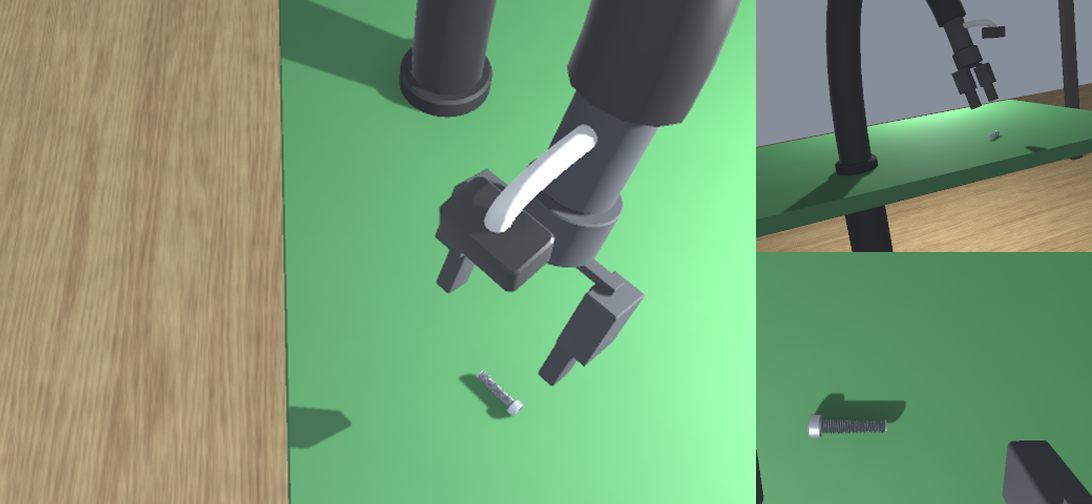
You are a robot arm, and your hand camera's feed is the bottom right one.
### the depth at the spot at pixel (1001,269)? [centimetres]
approx. 23.4 cm

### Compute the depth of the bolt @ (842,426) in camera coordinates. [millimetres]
approx. 218 mm

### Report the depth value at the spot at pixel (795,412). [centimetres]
approx. 22.4 cm

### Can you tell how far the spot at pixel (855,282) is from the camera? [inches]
approx. 8.9 in

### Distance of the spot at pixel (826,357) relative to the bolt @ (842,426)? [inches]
approx. 1.5 in

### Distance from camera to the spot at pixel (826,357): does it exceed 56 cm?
no

